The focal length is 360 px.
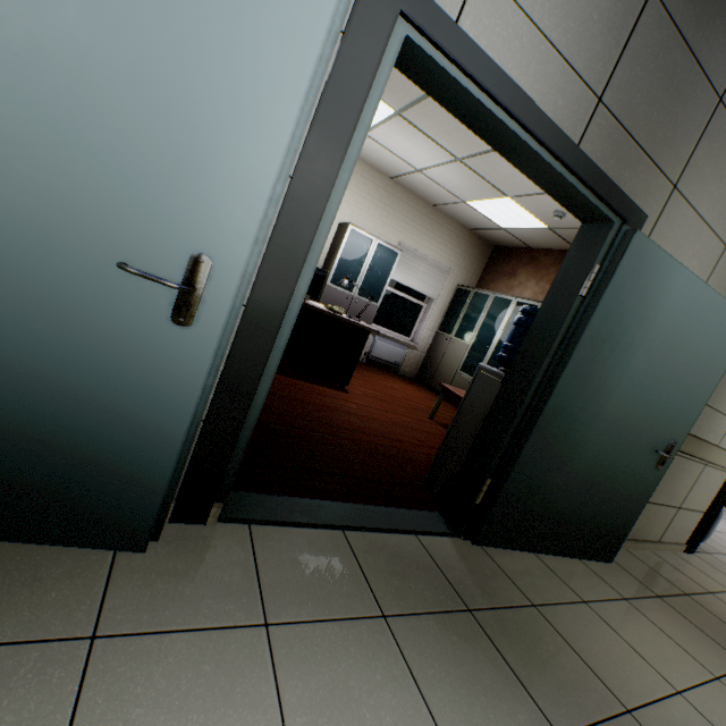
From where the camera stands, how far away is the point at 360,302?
638 cm

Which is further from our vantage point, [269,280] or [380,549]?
[380,549]

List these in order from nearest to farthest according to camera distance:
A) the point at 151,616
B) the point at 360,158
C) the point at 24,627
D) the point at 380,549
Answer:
the point at 24,627 < the point at 151,616 < the point at 380,549 < the point at 360,158

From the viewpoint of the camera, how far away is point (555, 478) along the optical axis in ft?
7.59

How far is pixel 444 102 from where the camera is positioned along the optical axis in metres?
1.58

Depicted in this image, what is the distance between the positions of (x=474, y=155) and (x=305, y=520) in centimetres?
459

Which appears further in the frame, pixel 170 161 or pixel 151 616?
pixel 151 616

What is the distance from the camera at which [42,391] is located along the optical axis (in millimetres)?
1045

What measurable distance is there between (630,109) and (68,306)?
2519 mm

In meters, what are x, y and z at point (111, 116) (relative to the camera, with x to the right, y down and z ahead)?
(-0.64, -0.62, 0.92)

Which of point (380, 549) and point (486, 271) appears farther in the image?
point (486, 271)

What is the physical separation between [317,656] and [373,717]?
9.4 inches

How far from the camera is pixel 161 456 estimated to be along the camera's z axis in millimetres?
1206

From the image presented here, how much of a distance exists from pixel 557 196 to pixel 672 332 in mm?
1163

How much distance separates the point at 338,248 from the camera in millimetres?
5988

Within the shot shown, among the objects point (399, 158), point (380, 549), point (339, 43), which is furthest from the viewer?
point (399, 158)

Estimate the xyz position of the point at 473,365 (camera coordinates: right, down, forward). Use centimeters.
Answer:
(200, 5, 657)

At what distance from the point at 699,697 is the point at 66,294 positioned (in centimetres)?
319

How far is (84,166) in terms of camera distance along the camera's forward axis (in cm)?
93

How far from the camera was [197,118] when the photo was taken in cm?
98

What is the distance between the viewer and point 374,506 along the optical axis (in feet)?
7.27

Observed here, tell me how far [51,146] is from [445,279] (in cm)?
719

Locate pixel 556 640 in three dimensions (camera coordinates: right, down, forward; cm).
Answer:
(94, 135, 177)
